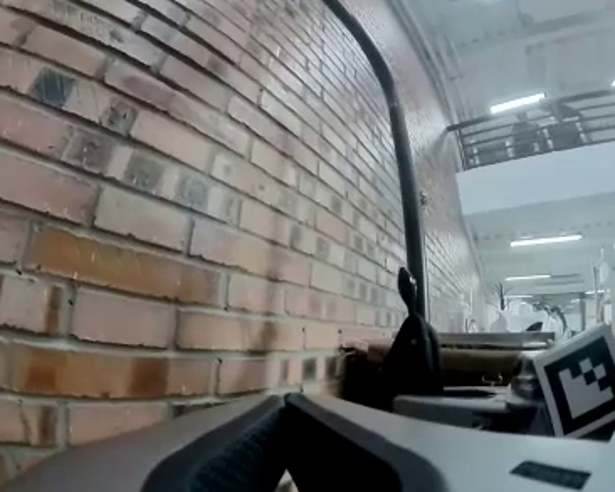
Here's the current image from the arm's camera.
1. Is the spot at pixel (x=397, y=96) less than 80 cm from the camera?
yes
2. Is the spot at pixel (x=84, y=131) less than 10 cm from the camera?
no
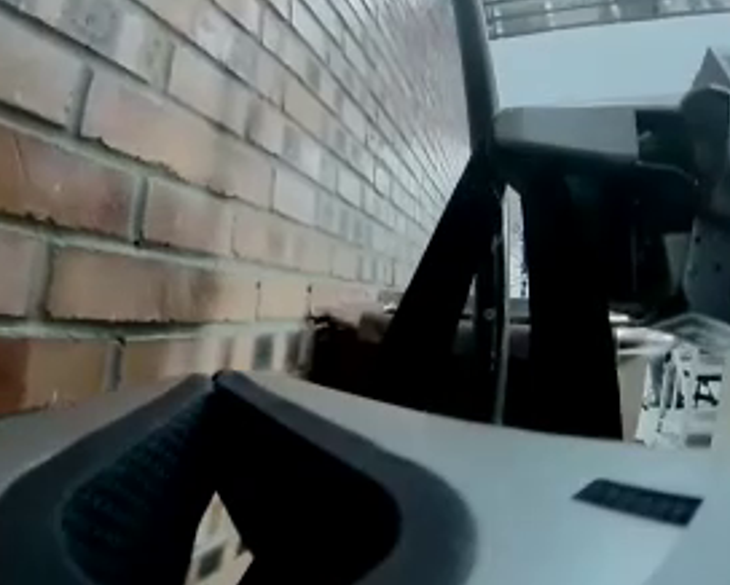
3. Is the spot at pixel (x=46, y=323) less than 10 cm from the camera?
no
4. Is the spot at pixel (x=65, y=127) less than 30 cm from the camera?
yes
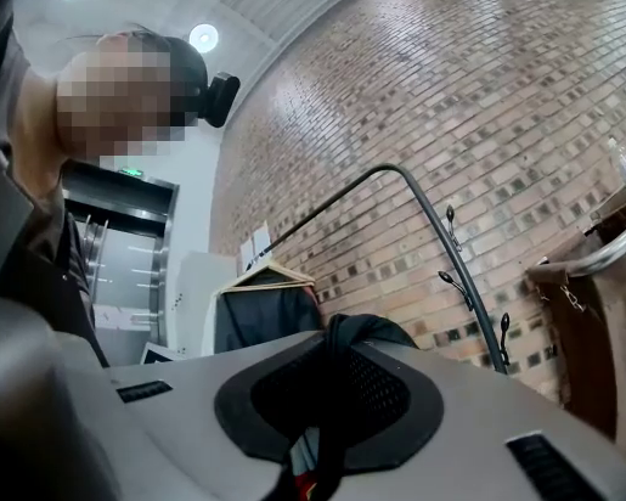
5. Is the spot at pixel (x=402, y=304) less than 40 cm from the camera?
no
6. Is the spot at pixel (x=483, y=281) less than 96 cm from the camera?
yes
